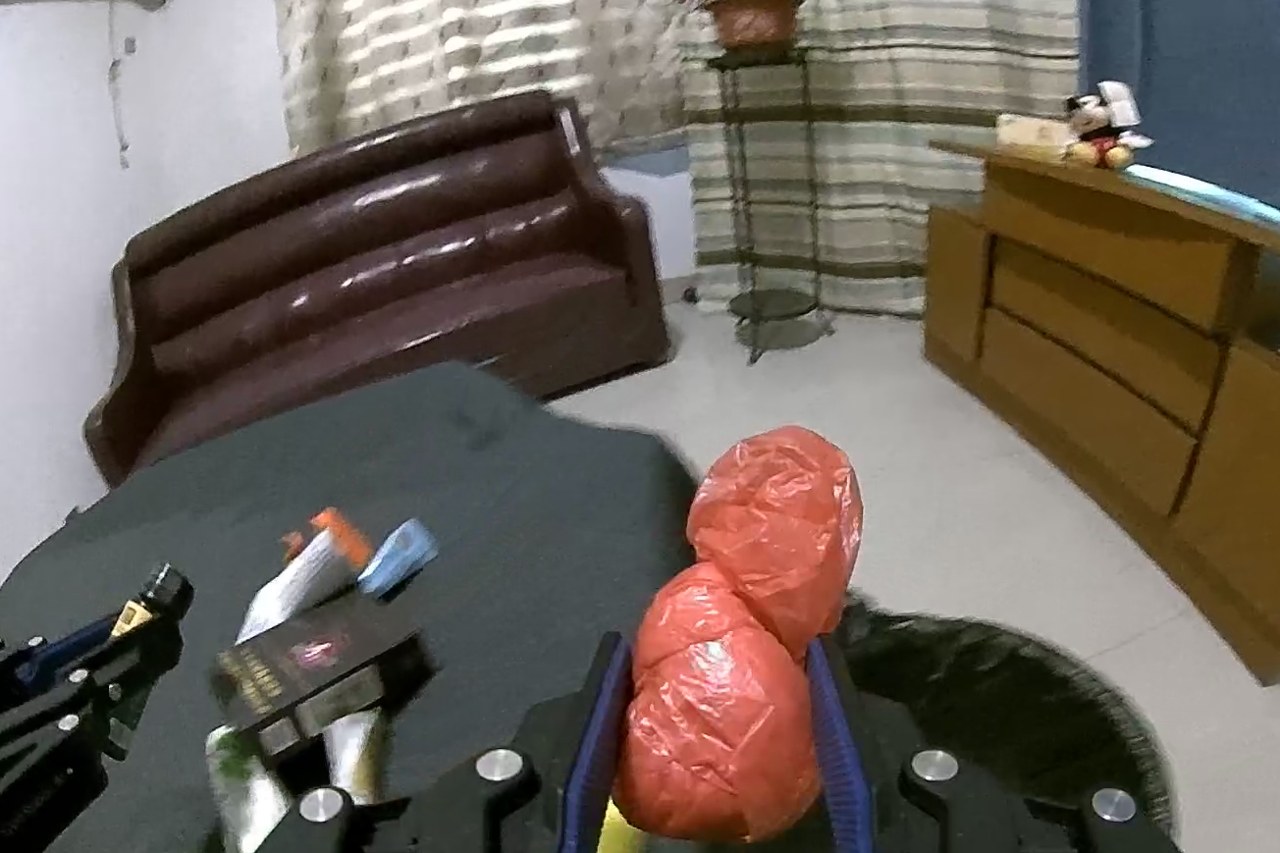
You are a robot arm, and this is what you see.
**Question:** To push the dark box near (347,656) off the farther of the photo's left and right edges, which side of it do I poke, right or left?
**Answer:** left

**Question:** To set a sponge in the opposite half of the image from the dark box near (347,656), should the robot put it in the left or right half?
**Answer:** right

